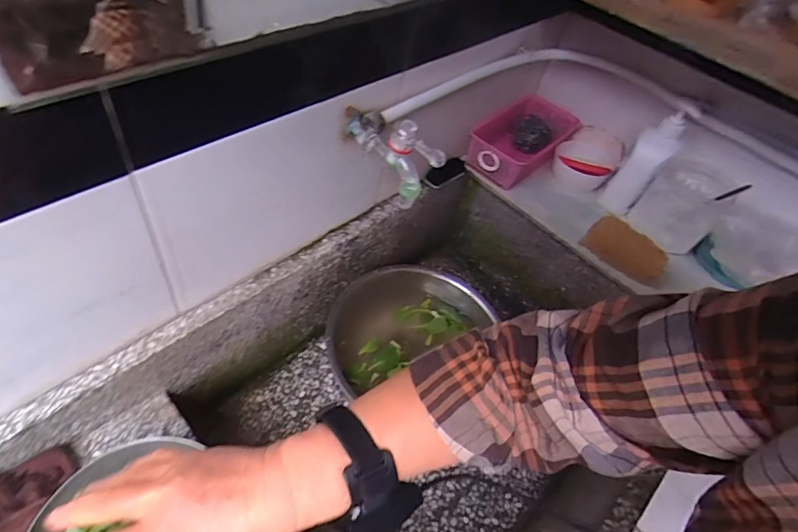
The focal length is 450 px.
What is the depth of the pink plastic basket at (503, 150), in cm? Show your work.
Edge pixels: (477, 169), (561, 107)
True size ≈ 17.5 cm
Apparent size = √((561 − 477)² + (169 − 107)²) = 104 px
Depth = focal length × true size ÷ apparent size = 450 × 17.5 ÷ 104 = 75.7 cm
